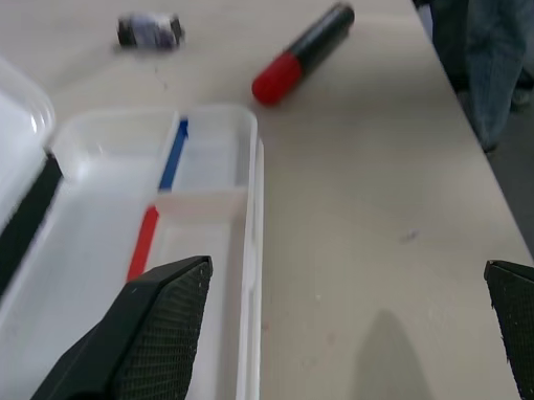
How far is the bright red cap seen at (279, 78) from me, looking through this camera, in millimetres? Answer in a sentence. Measured from the camera, the bright red cap seen at (279, 78) is 232 mm away.
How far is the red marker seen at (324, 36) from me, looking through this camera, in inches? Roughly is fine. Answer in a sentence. The camera is separated from the red marker seen at (324, 36) by 10 in.
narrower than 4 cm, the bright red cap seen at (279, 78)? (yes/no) Yes
